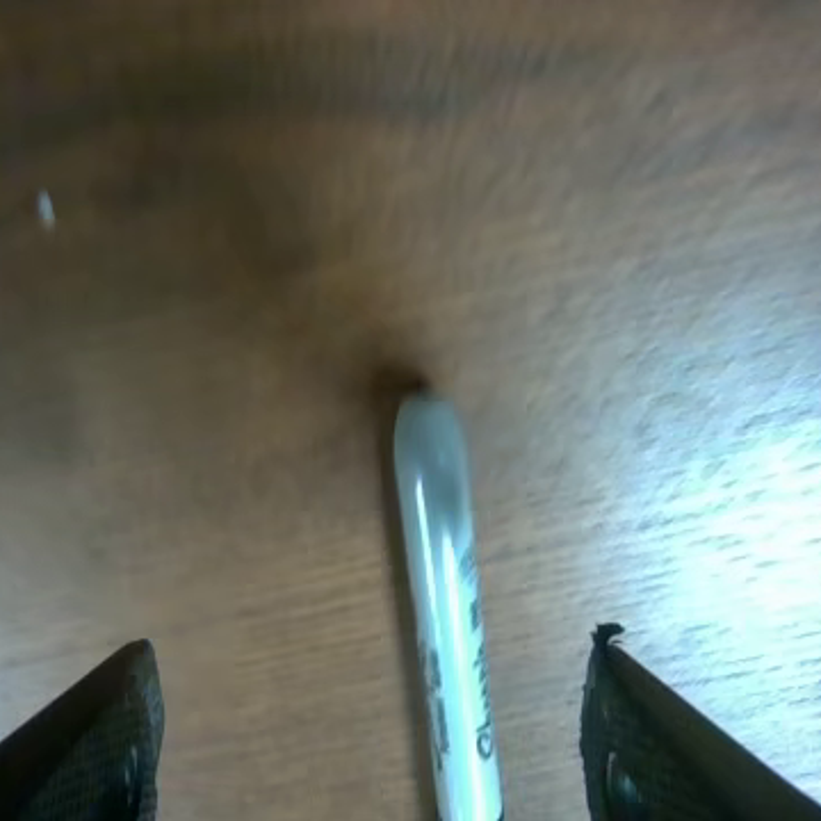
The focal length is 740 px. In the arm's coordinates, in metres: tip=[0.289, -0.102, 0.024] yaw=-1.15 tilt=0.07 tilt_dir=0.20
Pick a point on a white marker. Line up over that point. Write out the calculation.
White marker: at (434, 491)
Going straight down, the gripper lands at: (371, 535)
Offset right in the picture ~ 0.010 m
Offset up in the picture ~ 0.012 m
Picture right, in the arm's axes = (cos(yaw), sin(yaw)) = (cos(-1.15), sin(-1.15)) = (0.408, -0.913)
Picture up, in the arm's axes = (-sin(yaw), cos(yaw)) = (0.913, 0.408)
Move = offset right * picture right + offset up * picture up = 0.010 * (0.408, -0.913) + 0.012 * (0.913, 0.408) = (0.015, -0.004) m
Goal = tip + move = (0.289, -0.102) + (0.015, -0.004) = (0.304, -0.106) m
Length of the move = sqrt(0.015**2 + (-0.004)**2) = 0.016 m
Lined up to begin with (within 0.02 m)? 0.016 < 0.02, so yes
